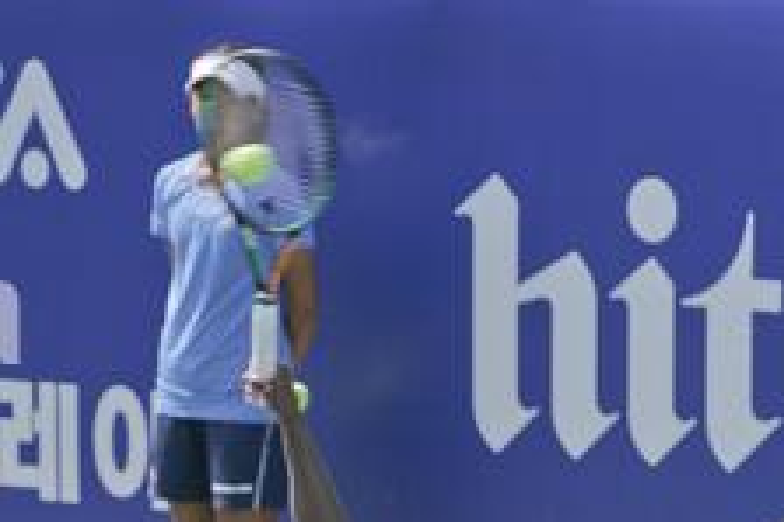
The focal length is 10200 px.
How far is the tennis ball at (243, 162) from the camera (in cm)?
2446.1
